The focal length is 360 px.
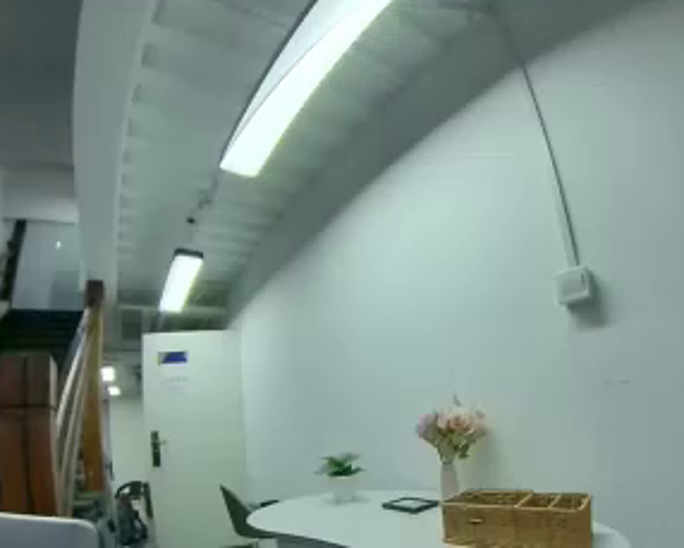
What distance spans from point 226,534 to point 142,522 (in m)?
1.280

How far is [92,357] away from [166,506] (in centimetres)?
154.0

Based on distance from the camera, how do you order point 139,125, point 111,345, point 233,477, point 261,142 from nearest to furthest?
point 261,142
point 139,125
point 233,477
point 111,345

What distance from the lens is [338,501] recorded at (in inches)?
44.61

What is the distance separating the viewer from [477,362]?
1122mm

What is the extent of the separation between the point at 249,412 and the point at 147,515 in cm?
203.0

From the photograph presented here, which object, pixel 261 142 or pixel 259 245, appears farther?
pixel 259 245

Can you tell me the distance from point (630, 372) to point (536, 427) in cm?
31.4

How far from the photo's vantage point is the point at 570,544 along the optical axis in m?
0.428

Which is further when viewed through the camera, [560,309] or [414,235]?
[414,235]

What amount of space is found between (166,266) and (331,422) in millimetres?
2628

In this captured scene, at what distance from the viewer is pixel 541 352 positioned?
92.9cm

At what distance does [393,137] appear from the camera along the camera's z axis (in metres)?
1.871

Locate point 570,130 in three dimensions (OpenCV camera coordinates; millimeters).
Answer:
(671, -492, 1030)

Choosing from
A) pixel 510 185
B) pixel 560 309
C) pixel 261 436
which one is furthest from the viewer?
pixel 261 436

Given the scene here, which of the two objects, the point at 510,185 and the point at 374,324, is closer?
the point at 510,185

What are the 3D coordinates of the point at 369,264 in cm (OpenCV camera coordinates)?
(13.2, -4.9, 181.9)

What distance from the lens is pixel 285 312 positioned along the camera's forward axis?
2657mm

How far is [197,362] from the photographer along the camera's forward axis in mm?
3503

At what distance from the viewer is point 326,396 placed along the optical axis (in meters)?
1.941

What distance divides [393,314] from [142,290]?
11.570ft

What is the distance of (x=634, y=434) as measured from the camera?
636 millimetres

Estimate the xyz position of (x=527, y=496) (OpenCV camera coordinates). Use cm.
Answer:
(40.1, 46.2, 60.9)
